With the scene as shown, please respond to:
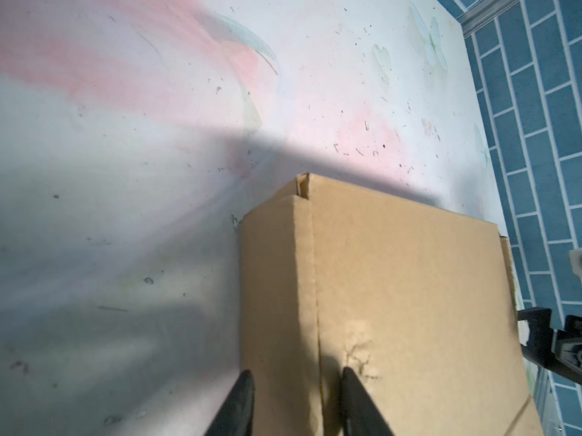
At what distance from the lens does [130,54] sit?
0.120 meters

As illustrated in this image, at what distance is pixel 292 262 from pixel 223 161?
7.3 cm

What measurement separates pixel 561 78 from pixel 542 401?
61.1cm

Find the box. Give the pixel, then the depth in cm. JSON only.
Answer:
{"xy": [408, 302], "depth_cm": 13.1}

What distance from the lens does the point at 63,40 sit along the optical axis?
106mm

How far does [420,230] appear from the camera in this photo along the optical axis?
0.158m

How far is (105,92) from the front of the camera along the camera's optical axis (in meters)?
0.111

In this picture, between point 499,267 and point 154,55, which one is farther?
point 499,267

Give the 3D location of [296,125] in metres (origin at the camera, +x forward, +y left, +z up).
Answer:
(0.178, -0.004, 0.060)

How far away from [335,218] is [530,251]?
2.268ft

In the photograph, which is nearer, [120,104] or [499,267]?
[120,104]

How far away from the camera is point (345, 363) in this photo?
0.305 ft

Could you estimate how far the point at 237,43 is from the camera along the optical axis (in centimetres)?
16.1

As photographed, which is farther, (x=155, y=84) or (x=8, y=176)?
(x=155, y=84)

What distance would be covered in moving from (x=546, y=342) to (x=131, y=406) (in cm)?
43.0

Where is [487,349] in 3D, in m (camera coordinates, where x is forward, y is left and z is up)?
(0.186, -0.157, -0.098)

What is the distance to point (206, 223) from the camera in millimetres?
124

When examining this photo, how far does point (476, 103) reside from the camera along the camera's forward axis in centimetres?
51.9
